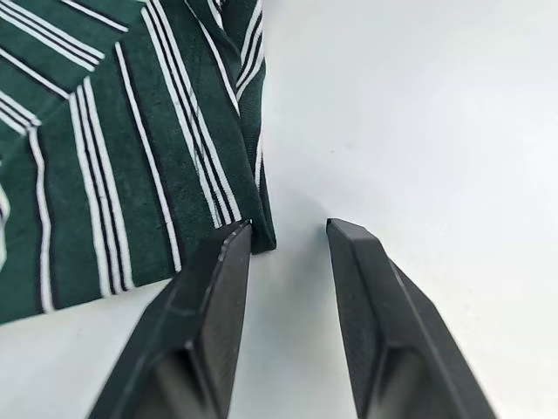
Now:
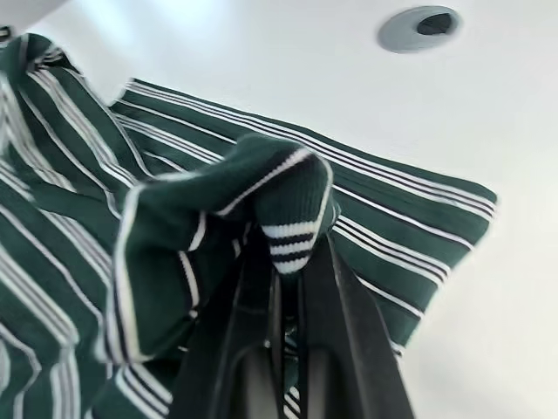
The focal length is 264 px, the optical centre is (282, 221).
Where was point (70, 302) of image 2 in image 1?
out of view
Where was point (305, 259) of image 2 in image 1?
moved
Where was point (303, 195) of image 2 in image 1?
moved
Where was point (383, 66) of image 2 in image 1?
out of view
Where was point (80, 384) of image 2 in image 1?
out of view
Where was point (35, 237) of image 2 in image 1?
out of view
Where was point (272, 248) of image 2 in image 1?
moved
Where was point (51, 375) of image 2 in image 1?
out of view
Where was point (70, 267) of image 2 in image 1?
out of view
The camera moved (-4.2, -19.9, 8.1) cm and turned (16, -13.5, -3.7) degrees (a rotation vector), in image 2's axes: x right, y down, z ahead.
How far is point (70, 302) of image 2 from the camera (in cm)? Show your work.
In image 1: out of view, so can't triangulate
Estimated depth ≈ 15.1 cm
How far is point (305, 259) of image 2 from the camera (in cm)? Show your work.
In image 1: it moved, so can't triangulate
Estimated depth ≈ 6.6 cm
